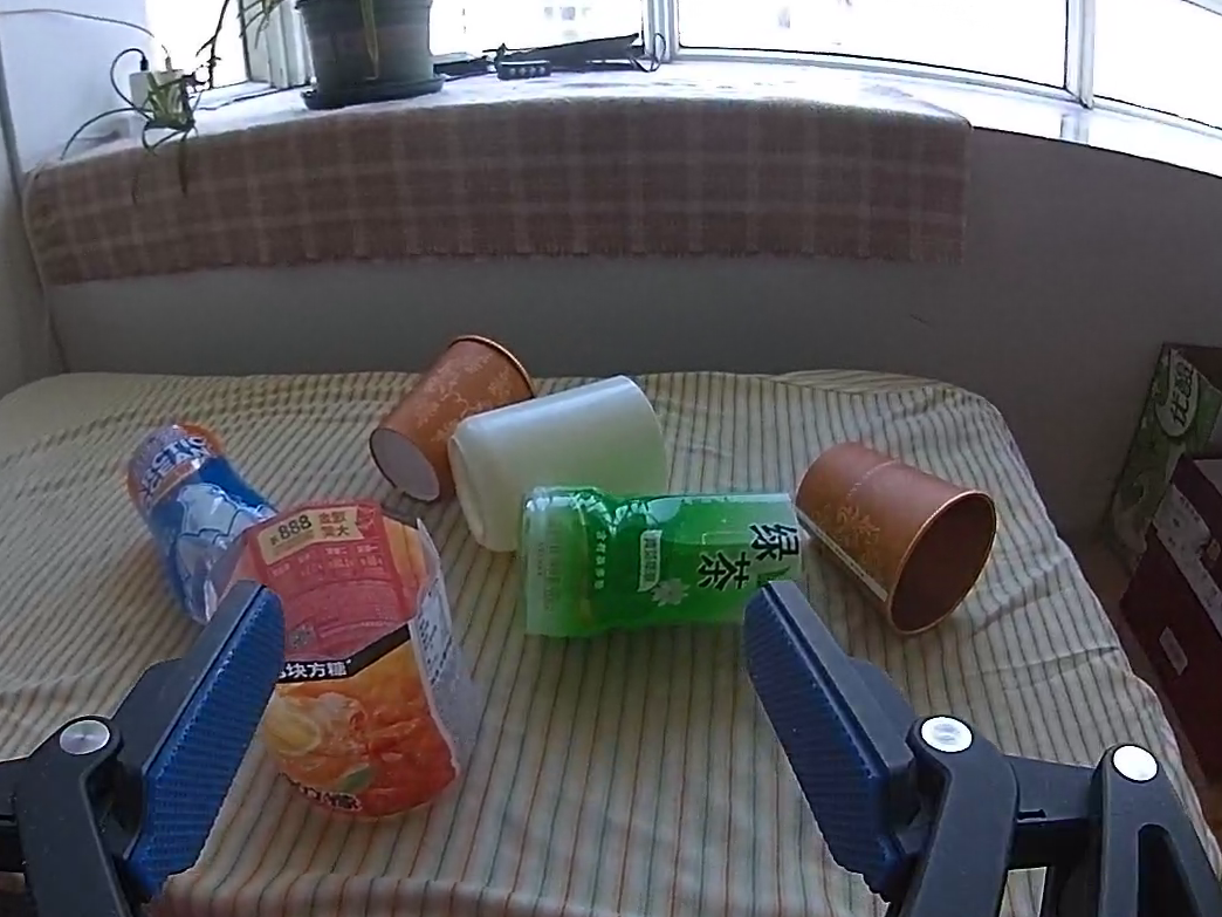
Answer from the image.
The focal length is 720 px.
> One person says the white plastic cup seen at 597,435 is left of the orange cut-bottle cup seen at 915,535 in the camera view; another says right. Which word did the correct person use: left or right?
Left
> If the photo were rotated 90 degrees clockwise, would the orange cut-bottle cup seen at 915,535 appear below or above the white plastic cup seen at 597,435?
Below
